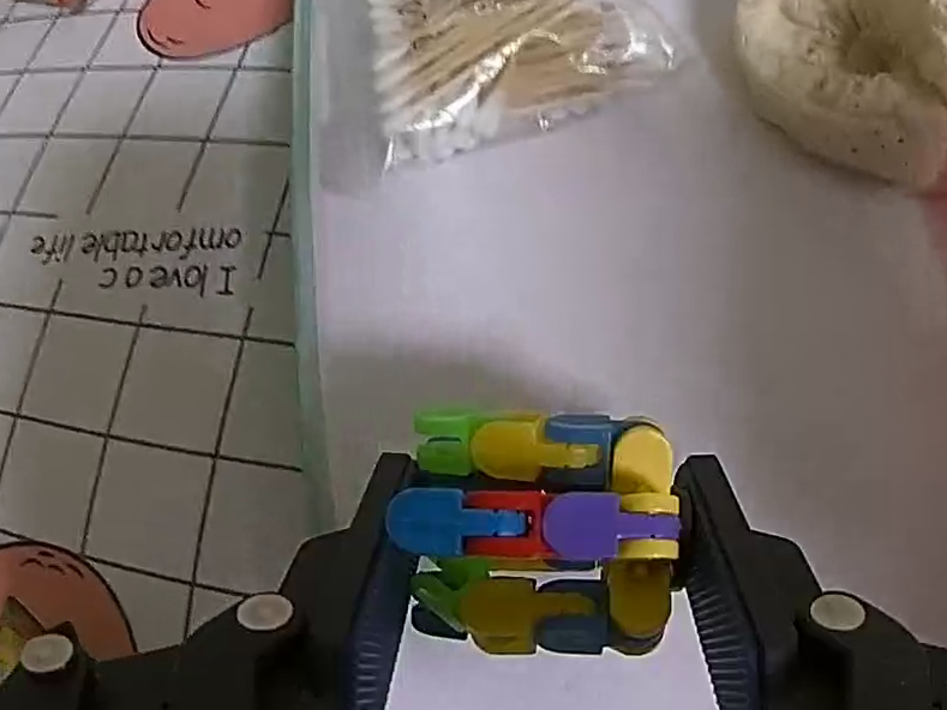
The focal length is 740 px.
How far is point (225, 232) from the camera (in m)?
0.18
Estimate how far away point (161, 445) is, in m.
0.15
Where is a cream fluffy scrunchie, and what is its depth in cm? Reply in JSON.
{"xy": [888, 44], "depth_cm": 19.5}
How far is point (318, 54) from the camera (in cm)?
20.1
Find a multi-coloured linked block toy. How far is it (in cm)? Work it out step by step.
Pixel: (515, 499)
Opposite edges: (386, 528), (680, 538)
Span in the image = sqrt((680 - 386)^2 + (538 - 528)^2) = 294 px
Actual span ≈ 3.9 cm
Depth = focal length * actual span / span in the image = 740 * 3.9 / 294 = 9.8 cm
